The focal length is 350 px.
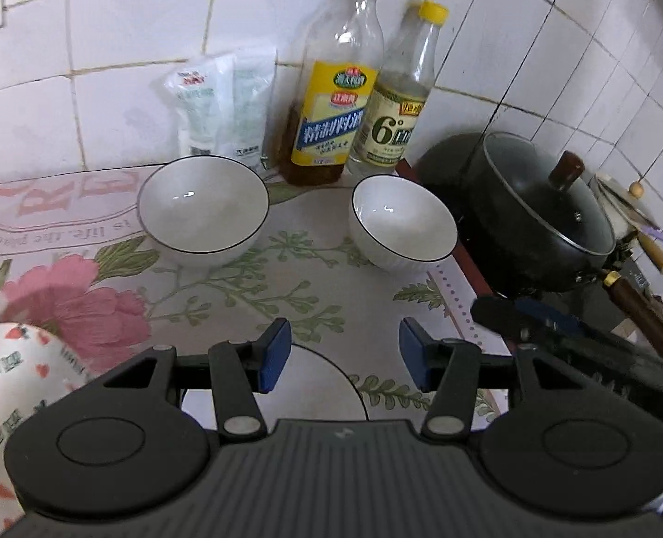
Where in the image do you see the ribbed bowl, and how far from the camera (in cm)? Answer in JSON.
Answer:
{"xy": [403, 223], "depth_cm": 38.9}

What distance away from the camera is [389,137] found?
396mm

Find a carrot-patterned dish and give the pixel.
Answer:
(8, 399)

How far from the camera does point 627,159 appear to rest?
0.704 metres

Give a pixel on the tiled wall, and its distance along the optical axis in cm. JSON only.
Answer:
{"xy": [129, 28], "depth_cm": 23.5}

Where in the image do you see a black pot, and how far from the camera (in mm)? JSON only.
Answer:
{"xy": [542, 209], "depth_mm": 355}

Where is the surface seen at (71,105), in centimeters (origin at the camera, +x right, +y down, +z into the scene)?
(-29.0, -17.2, 27.0)

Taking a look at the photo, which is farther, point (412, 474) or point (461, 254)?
point (461, 254)

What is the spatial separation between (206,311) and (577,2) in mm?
684

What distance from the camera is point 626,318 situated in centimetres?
63.3

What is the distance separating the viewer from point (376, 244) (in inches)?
12.24

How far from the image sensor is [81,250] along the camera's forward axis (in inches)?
11.04

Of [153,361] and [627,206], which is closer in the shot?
[153,361]

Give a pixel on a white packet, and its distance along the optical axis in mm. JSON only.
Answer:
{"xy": [224, 107], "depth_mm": 319}

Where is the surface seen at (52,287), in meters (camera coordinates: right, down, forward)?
(-0.262, 0.023, 0.248)

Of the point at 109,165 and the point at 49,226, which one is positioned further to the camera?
the point at 109,165

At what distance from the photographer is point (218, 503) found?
0.042 m

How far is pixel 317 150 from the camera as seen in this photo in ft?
1.240

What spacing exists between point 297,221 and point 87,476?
35.1 cm

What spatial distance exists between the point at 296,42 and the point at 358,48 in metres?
0.073

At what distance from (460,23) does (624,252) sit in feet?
2.297

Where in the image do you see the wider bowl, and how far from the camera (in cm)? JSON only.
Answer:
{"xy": [204, 209], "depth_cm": 32.9}

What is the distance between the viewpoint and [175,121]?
1.131ft
